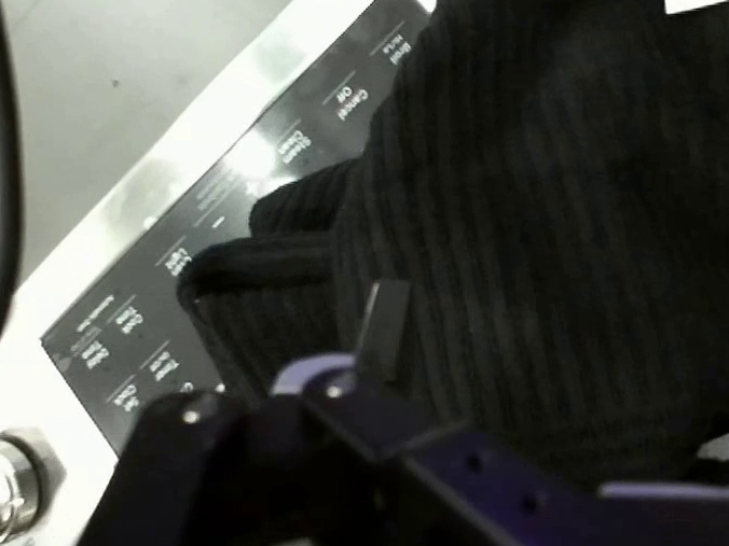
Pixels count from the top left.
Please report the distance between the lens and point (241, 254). ~274mm
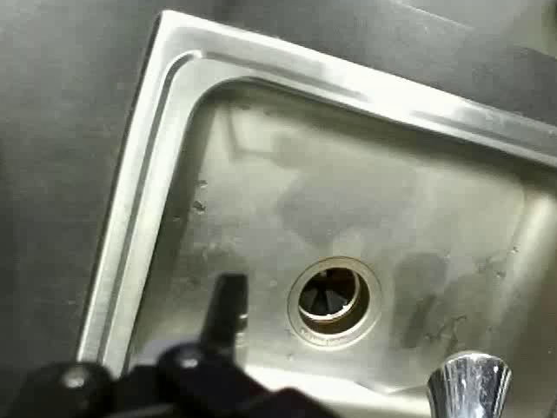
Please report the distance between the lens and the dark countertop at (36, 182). ~515mm
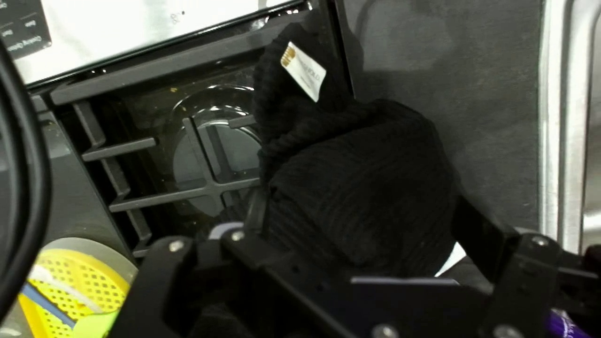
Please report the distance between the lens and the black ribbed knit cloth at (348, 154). ~242mm
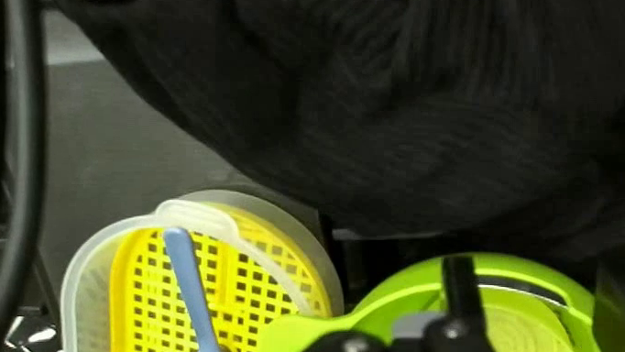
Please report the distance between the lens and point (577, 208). ~357mm
